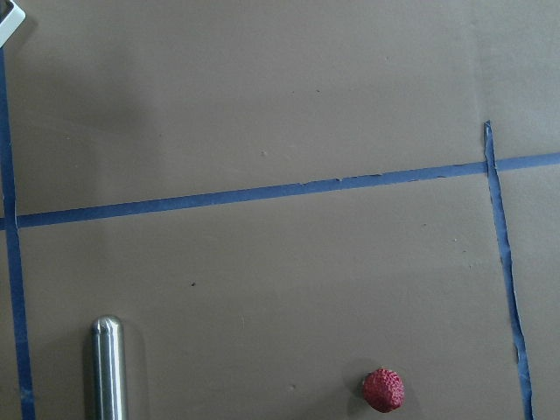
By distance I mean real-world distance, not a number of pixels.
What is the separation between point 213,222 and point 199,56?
14.0cm

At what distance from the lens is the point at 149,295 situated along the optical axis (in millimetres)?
323

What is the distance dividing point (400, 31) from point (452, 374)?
29.4 cm

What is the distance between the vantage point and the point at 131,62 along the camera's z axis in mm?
335

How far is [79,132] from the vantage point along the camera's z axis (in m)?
0.328

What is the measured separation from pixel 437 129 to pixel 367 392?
22.4cm

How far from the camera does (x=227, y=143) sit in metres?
0.336

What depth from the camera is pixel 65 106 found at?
0.329 metres

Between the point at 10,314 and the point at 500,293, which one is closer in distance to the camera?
the point at 10,314

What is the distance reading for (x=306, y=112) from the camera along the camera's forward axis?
13.50 inches

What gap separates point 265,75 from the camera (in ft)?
1.124

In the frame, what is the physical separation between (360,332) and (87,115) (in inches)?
11.21

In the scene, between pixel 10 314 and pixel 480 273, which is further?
pixel 480 273

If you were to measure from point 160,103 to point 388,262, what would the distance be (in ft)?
0.753

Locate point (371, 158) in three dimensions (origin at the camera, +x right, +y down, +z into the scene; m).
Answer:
(0.077, -0.045, 0.344)

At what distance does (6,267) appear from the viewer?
31.7 cm

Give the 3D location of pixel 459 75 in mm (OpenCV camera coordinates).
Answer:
(156, -119, 355)

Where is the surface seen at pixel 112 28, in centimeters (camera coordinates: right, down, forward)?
(-13.9, -15.2, 33.6)

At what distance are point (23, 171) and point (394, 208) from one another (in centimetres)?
30.2

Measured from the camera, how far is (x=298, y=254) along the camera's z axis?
1.095ft
